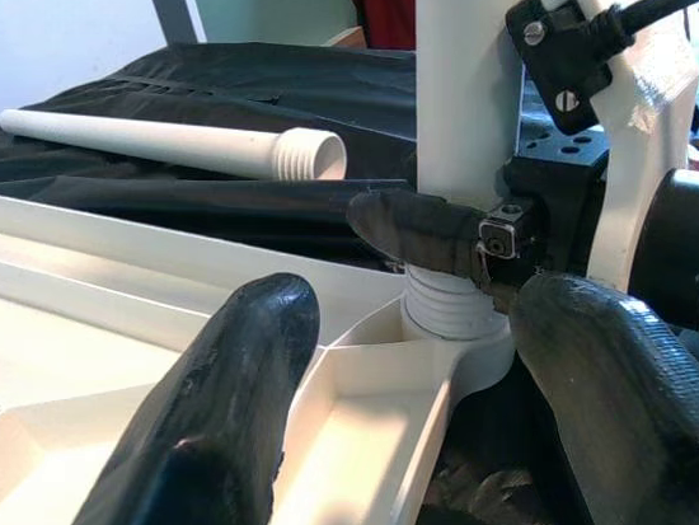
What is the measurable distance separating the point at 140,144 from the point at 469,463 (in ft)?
1.028

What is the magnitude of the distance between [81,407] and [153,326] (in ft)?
0.134

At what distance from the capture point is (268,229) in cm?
29.7

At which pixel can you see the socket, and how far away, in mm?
(482, 362), 192 mm

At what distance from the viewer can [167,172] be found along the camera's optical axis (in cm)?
37.0

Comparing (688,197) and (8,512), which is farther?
(8,512)

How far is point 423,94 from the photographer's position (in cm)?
15.1

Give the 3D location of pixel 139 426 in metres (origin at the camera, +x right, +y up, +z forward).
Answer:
(-0.025, -0.020, 0.063)

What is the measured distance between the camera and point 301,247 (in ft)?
0.954

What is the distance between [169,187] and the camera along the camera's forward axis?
32.9 cm

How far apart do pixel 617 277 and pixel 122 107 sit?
47.4cm

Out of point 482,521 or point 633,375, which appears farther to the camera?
point 482,521

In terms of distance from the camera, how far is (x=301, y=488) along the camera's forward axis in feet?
0.563

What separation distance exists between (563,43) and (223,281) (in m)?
0.184

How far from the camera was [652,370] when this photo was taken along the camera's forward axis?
6.2 centimetres

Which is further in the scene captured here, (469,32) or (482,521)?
(482,521)

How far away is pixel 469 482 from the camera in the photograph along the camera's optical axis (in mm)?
182

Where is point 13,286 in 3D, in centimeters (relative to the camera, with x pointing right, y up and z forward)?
(-16.0, -1.2, 25.3)
